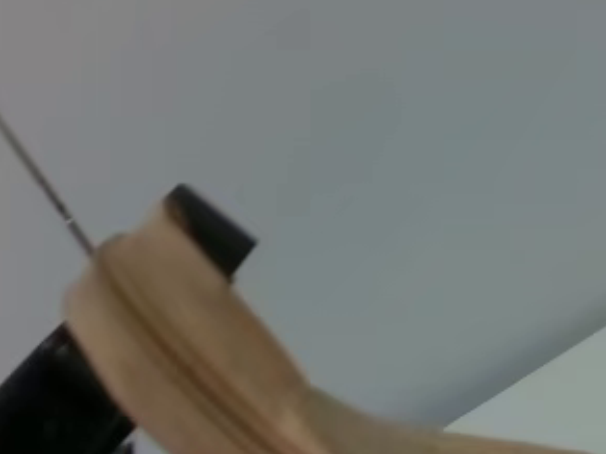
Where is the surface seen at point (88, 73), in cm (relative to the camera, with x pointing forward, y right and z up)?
(68.0, -11.0, 7.9)

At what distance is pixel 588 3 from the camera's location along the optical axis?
2.298 feet

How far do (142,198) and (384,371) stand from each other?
0.174 metres

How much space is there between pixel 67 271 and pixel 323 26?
193 mm

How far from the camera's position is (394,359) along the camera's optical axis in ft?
2.448

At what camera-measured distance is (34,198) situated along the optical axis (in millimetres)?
695

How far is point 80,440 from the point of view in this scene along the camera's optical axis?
297mm

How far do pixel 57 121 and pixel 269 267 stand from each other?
13.8 cm

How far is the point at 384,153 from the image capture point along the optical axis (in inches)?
27.97

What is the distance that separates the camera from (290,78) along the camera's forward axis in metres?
0.693

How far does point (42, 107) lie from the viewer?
68.3 centimetres

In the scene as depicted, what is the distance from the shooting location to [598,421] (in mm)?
650

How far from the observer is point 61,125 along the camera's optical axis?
0.686 metres

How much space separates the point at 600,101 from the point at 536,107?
3.9 cm

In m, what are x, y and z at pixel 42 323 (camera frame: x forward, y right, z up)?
(0.716, -0.141, -0.054)

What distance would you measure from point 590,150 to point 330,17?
17.0 cm

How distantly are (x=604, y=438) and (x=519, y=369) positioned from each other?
127 mm

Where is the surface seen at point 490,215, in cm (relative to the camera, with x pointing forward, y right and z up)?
(72.7, 10.9, 0.7)
